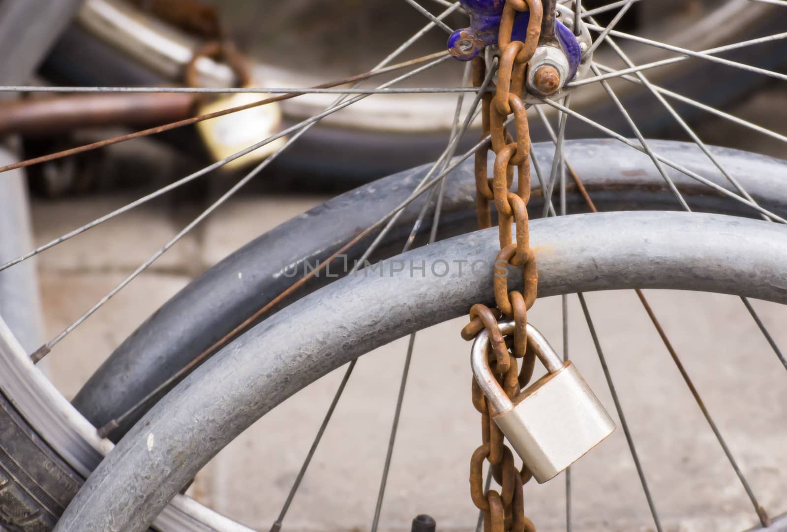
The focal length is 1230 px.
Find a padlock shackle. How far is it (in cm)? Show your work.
Position in the image: (486, 371)
Edge pixels: (476, 381), (546, 340)
Size in the image = √((546 - 476)² + (381 - 340)²) = 81 px
True size ≈ 3.4 cm
Depth = focal length × true size / size in the image = 1230 × 3.4 / 81 = 51.6 cm
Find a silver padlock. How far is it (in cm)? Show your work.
Position in the image: (543, 409)
Edge pixels: (482, 330), (581, 456)
Size in the image = √((581 - 482)² + (456 - 330)²) = 160 px
True size ≈ 6.7 cm
Depth = focal length × true size / size in the image = 1230 × 6.7 / 160 = 51.5 cm
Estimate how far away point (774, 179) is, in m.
0.656
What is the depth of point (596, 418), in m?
0.512
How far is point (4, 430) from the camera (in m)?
0.588
